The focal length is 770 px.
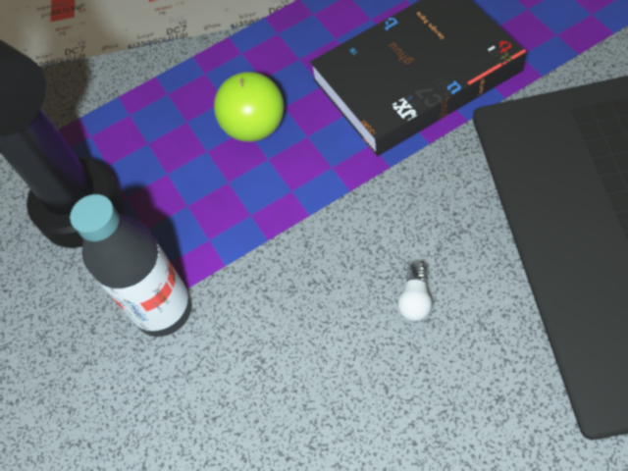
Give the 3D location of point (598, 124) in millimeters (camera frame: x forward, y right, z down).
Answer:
(693, 257, -101)

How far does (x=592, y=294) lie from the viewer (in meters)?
0.616

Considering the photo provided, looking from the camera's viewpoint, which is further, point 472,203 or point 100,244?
point 472,203

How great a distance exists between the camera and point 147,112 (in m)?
0.781

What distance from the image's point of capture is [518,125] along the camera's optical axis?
0.703m

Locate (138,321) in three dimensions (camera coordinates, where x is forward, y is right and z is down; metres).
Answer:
(0.630, -0.144, 0.071)

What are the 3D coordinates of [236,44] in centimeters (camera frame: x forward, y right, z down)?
(81.0, -8.1, -20.2)

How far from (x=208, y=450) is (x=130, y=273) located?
15.9cm

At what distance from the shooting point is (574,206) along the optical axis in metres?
0.656

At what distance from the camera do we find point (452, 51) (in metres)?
0.735

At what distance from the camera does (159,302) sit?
2.000 ft

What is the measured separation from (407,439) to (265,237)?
21.8 centimetres

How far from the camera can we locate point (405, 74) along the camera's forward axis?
72.9 cm

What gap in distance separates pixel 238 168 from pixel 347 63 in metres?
0.147

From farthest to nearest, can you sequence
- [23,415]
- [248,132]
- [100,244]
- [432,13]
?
1. [432,13]
2. [248,132]
3. [23,415]
4. [100,244]

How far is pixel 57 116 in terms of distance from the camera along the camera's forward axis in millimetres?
794

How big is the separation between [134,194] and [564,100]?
1.356ft

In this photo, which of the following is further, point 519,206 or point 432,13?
point 432,13

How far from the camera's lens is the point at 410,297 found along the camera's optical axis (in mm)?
618

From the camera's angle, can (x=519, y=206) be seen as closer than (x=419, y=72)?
Yes

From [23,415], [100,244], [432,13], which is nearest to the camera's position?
[100,244]

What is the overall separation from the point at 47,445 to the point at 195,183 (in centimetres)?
26.7

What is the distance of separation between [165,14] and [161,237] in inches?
56.60
